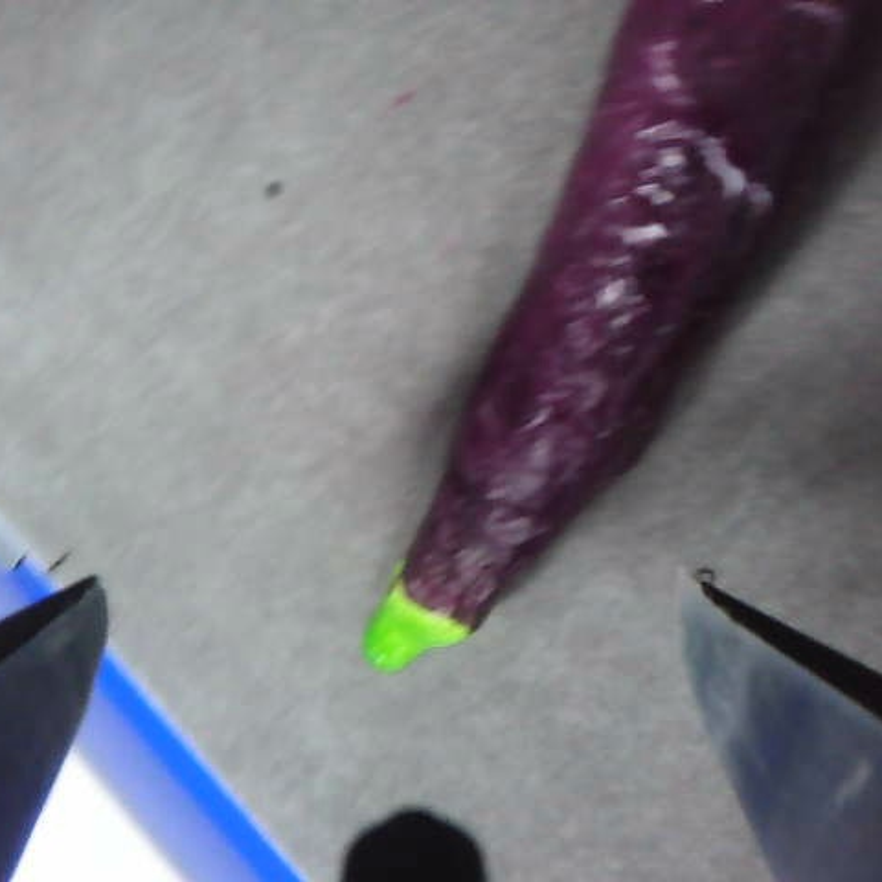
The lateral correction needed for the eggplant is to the right.
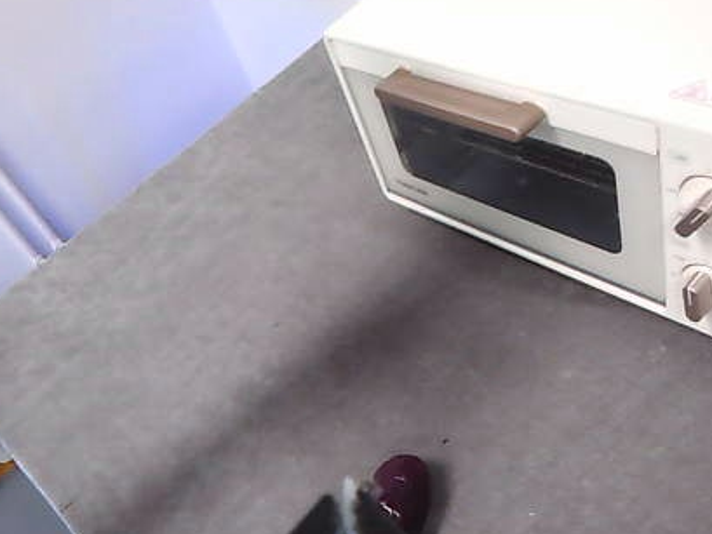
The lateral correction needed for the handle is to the right.
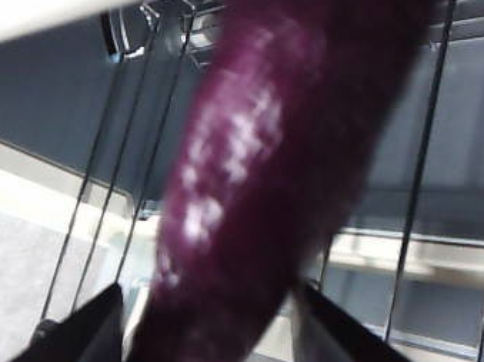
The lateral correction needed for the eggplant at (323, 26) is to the right.
